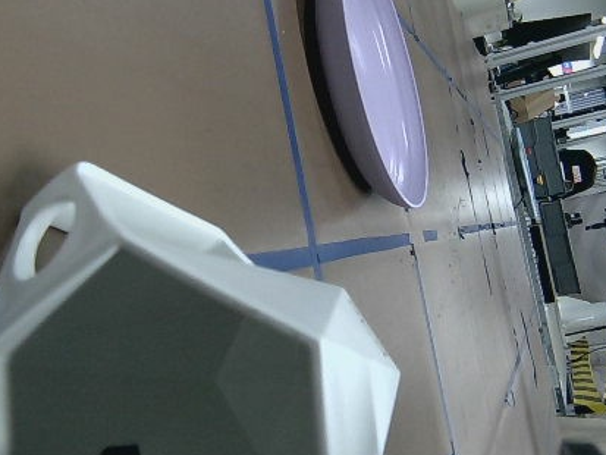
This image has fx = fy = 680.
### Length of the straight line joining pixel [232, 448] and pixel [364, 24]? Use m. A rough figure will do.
0.46 m.

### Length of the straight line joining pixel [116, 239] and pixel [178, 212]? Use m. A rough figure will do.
0.06 m.

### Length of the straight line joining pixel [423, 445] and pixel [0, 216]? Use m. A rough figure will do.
0.38 m.

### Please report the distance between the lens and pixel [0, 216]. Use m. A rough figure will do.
0.16 m.

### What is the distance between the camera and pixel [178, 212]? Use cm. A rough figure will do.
19 cm.

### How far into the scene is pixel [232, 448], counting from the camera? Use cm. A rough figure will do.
12 cm.

